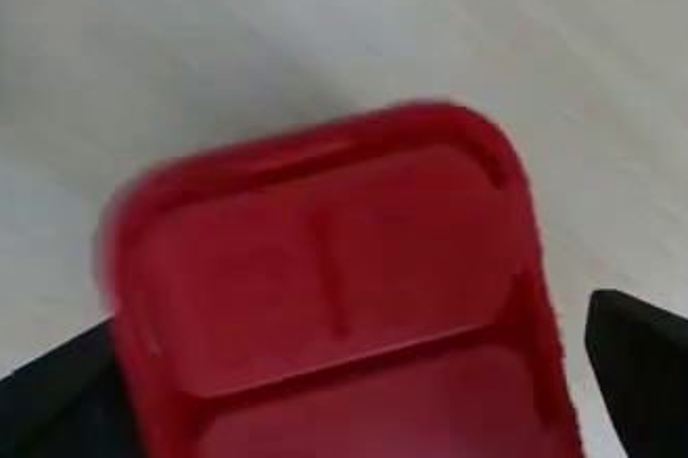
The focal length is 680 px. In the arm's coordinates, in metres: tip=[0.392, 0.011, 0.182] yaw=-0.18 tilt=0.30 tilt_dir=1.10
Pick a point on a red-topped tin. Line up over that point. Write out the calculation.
Red-topped tin: at (337, 325)
Going straight down, the gripper lands at: (395, 316)
Error right in the image ≈ -0.013 m
Error up in the image ≈ 0.009 m
Image right, in the arm's axes = (cos(yaw), sin(yaw)) = (cos(-0.18), sin(-0.18)) = (0.984, -0.179)
Image up, in the arm's axes = (-sin(yaw), cos(yaw)) = (0.179, 0.984)
Move = error right * image right + error up * image up = -0.013 * (0.984, -0.179) + 0.009 * (0.179, 0.984) = (-0.011, 0.011) m
Goal = tip + move = (0.392, 0.011) + (-0.011, 0.011) = (0.381, 0.022) m
Length of the move = sqrt((-0.011)^2 + 0.011^2) = 0.016 m
Lined up already (within 0.02 m)? 0.016 < 0.02, so yes
